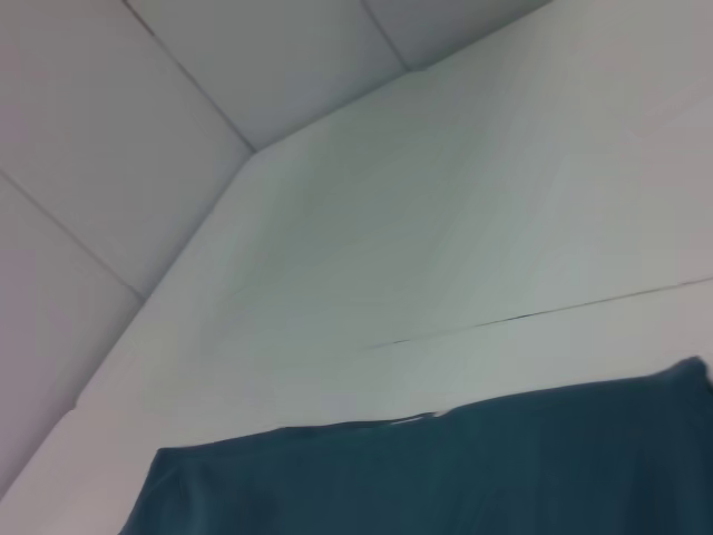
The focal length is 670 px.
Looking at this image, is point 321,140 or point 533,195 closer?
point 533,195

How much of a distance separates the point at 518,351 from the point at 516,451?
8.0 cm

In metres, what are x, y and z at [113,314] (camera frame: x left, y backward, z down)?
(0.382, -1.039, 0.067)

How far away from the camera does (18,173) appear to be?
0.972 meters

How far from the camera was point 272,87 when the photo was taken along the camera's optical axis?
1151mm

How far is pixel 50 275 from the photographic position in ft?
3.217

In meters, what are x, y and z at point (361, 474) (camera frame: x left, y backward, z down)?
(0.001, -0.460, 0.138)

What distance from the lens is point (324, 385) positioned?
569mm

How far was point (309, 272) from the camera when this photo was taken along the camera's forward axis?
2.464 ft

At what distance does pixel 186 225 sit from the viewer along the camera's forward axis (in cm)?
116.5

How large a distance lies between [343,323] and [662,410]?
324 millimetres

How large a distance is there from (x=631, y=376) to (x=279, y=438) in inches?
11.33

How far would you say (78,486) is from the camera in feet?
2.400

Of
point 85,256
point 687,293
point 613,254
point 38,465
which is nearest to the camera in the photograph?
point 687,293

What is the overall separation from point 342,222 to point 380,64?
358 mm

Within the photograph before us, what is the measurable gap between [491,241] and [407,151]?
29.2 centimetres

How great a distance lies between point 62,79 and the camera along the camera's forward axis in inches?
40.89

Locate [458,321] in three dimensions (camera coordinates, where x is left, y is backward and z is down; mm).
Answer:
(-73, -515, 39)

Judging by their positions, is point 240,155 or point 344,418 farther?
point 240,155

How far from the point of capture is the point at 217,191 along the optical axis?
1222 millimetres

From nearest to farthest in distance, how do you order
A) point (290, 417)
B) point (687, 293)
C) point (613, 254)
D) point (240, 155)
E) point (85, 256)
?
point (687, 293), point (613, 254), point (290, 417), point (85, 256), point (240, 155)

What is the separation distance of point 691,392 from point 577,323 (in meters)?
0.099

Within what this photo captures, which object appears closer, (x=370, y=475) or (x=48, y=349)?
(x=370, y=475)
